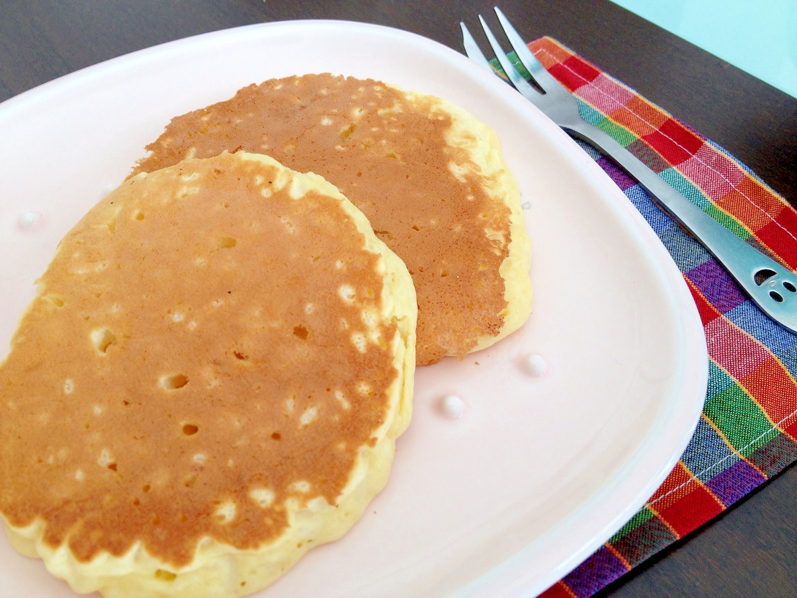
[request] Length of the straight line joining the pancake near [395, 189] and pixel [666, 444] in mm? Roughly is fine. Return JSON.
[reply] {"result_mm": 93}
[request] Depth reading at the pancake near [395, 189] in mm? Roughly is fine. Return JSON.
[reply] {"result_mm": 223}
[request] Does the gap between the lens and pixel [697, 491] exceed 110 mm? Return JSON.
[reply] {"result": true}
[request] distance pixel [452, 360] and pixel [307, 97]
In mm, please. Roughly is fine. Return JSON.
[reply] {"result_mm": 91}
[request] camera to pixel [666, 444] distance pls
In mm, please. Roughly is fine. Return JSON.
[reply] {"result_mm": 194}
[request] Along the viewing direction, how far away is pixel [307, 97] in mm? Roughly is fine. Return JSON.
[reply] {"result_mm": 245}
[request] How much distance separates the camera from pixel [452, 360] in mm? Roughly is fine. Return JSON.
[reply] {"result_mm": 214}
